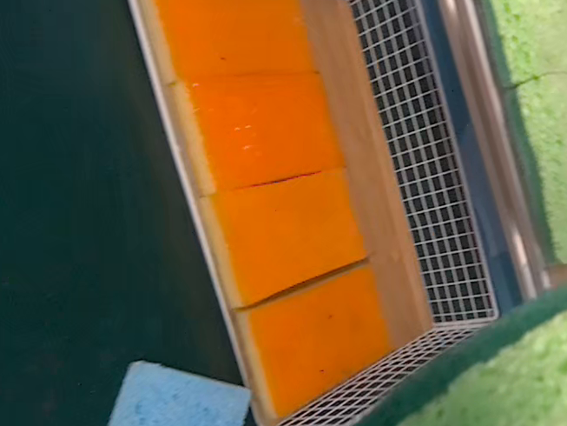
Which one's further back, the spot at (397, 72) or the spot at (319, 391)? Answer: spot at (397, 72)
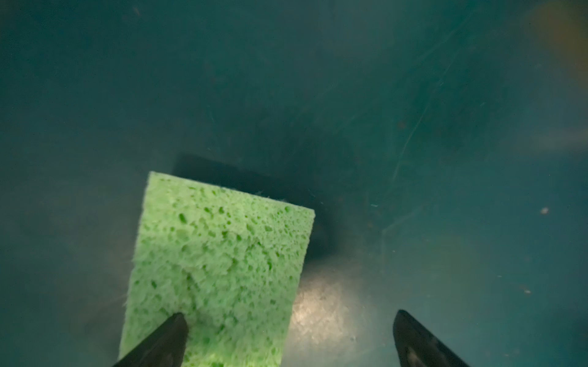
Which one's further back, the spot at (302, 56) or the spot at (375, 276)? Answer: spot at (375, 276)
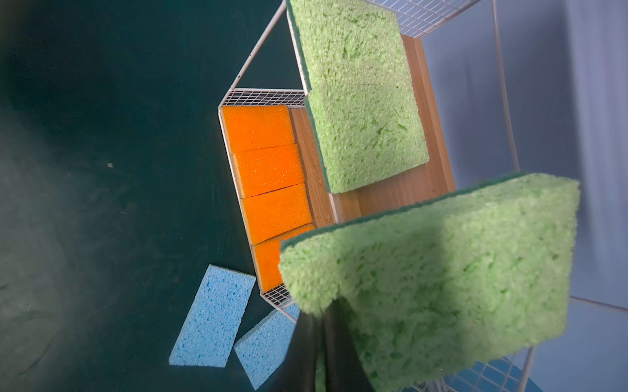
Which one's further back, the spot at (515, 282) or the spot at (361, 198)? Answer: spot at (361, 198)
